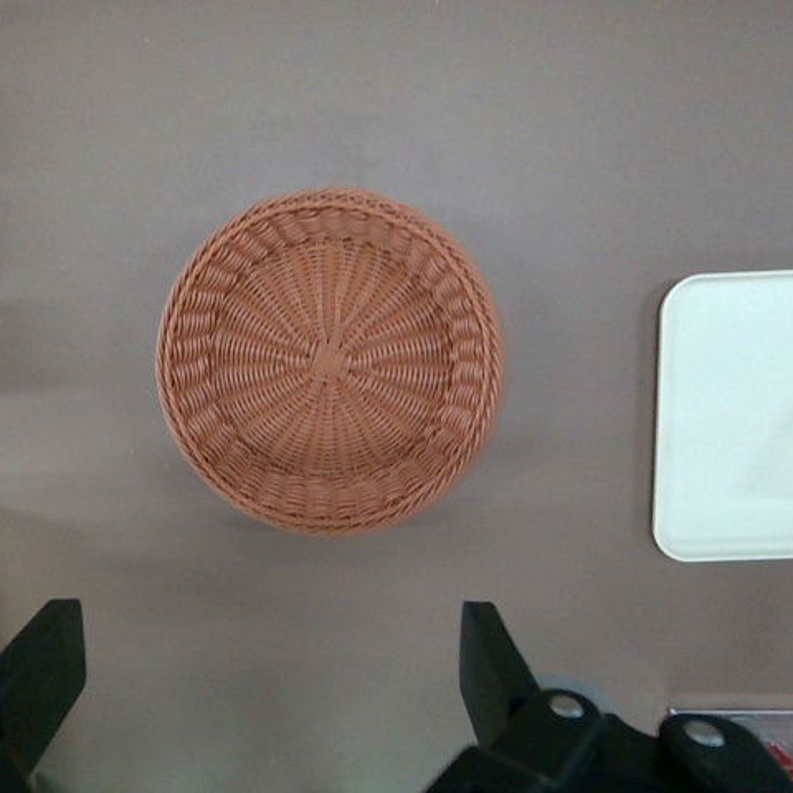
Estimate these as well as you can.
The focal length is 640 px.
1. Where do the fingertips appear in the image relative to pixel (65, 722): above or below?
above
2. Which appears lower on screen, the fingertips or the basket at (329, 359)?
the fingertips
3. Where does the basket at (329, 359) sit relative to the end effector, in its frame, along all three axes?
1.9 centimetres right / 2.3 centimetres up / 42.9 centimetres forward
